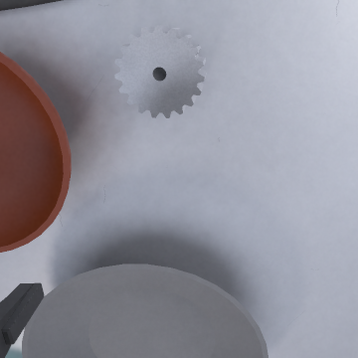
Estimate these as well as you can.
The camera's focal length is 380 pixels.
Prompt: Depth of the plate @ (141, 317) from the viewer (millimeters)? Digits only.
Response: 231

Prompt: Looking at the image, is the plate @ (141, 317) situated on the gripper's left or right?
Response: left

